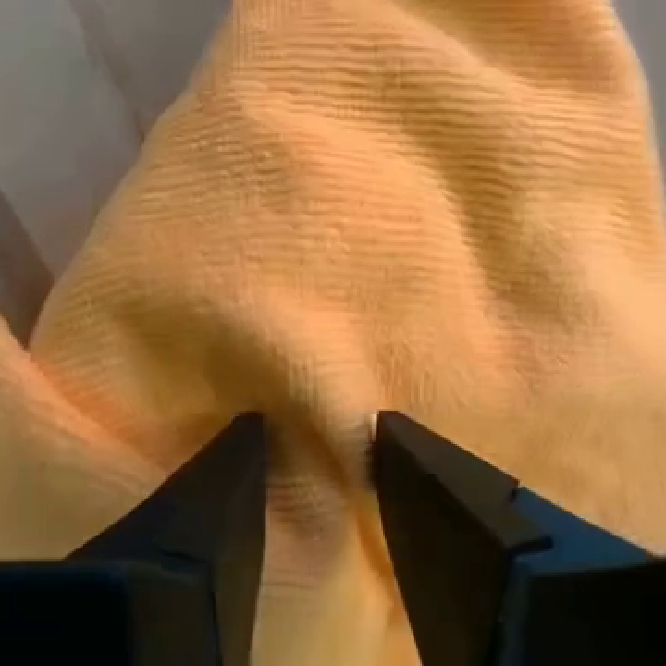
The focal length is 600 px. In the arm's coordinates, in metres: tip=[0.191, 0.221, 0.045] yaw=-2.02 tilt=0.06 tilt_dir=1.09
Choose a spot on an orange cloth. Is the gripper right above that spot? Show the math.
Orange cloth: at (382, 239)
Spot straight below the gripper: (330, 436)
Offset right in the picture: about 0.009 m
Offset up in the picture: about 0.033 m
Picture right, in the arm's axes = (cos(yaw), sin(yaw)) = (cos(-2.02), sin(-2.02)) = (-0.434, -0.901)
Picture up, in the arm's axes = (-sin(yaw), cos(yaw)) = (0.901, -0.434)
Move = offset right * picture right + offset up * picture up = 0.009 * (-0.434, -0.901) + 0.033 * (0.901, -0.434) = (0.026, -0.022) m
Target = tip + move = (0.191, 0.221) + (0.026, -0.022) = (0.217, 0.199) m
Length of the move = sqrt(0.026^2 + (-0.022)^2) = 0.034 m
Lined up (within 0.02 m)? 0.034 >= 0.02, so no
